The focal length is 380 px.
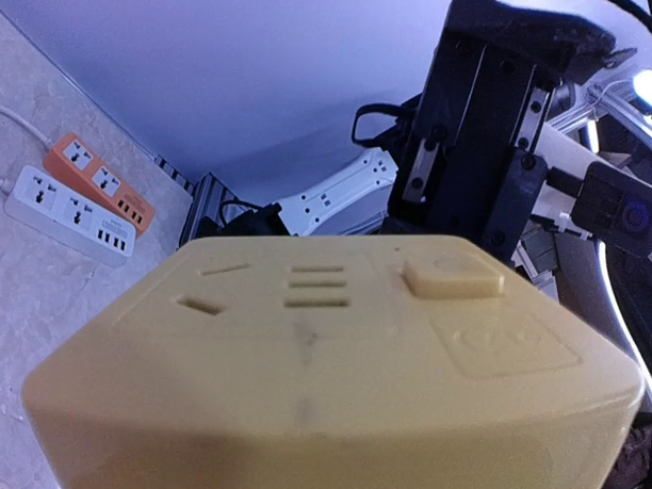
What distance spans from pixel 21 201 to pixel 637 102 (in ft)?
2.985

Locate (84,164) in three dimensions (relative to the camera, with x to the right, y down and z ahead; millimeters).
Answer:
(-287, -96, 379)

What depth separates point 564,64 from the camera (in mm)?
119

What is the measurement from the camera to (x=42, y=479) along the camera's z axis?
206 mm

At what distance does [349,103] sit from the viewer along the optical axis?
60.2 centimetres

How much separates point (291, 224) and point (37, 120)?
0.364m

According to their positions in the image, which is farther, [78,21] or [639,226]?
[78,21]

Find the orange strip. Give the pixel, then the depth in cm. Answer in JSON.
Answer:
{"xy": [99, 181], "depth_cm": 39.2}

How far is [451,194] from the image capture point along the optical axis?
16.3 centimetres

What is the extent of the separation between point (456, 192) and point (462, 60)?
0.059 m

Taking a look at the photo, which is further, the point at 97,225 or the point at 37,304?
the point at 97,225

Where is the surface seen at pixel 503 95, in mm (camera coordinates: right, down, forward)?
(77, -65, 143)

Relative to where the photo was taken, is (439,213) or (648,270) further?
(648,270)

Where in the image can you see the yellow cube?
[333,365]

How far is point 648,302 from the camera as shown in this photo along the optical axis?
3.176m

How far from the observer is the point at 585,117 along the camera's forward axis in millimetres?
604

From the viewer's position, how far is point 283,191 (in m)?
0.725

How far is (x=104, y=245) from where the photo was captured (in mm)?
365

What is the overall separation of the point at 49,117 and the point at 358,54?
45.9 centimetres
